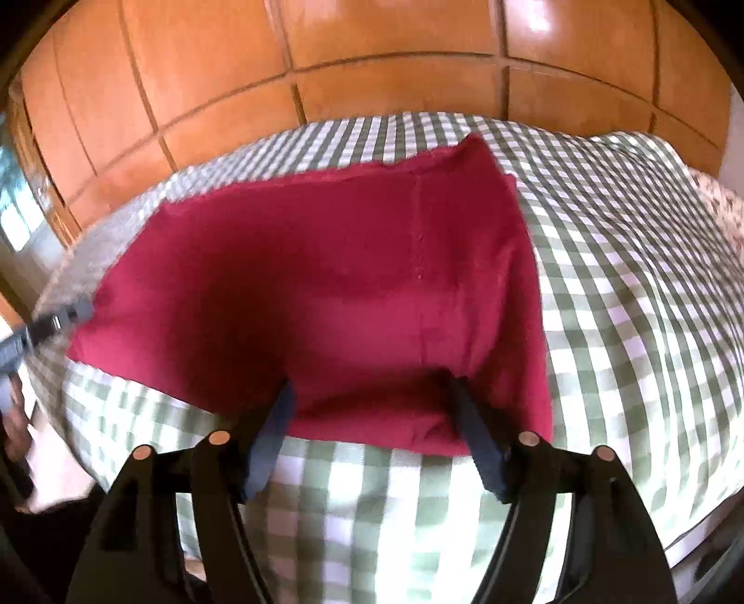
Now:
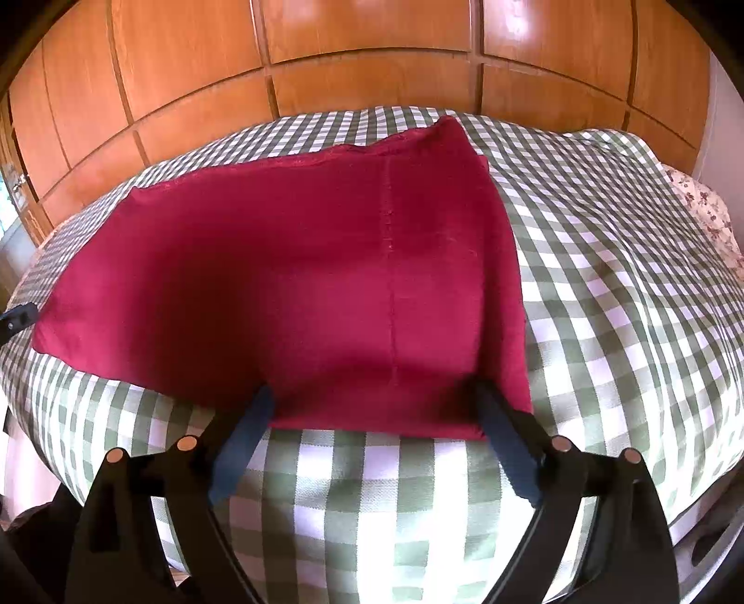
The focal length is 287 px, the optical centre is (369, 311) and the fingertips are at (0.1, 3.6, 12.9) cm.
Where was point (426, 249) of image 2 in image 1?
[453, 274]
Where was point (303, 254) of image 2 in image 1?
[334, 274]
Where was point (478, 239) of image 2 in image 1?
[504, 266]
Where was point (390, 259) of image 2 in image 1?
[419, 284]
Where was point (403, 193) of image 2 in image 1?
[432, 216]
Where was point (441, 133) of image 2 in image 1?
[468, 152]
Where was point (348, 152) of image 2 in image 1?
[376, 168]
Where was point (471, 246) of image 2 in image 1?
[497, 272]
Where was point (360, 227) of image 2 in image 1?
[389, 248]
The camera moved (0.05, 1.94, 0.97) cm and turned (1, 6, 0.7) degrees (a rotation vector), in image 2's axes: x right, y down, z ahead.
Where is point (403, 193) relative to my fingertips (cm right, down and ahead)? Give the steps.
Match in image 1: (432, 216)
Lens distortion: too large to triangulate
Estimated depth ≈ 16.0 cm
Right of the camera ≈ 2.1 cm
Down from the camera ≈ -7.0 cm
From the fingertips = (right, down, depth) - fingertips = (2.1, -7.0, 16.0) - (0.1, 3.6, 12.9) = (2.0, -10.6, 3.1) cm
Would closing now pinch that exact spot? no
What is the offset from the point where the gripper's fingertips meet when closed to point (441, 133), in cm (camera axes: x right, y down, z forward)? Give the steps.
Match in image 1: (468, 152)
Lens distortion: too large to triangulate
Estimated depth ≈ 20.4 cm
Right of the camera ≈ 6.1 cm
Down from the camera ≈ -15.1 cm
From the fingertips = (right, down, depth) - fingertips = (6.1, -15.1, 20.4) - (0.1, 3.6, 12.9) = (6.0, -18.7, 7.5) cm
Would closing now pinch that exact spot? no
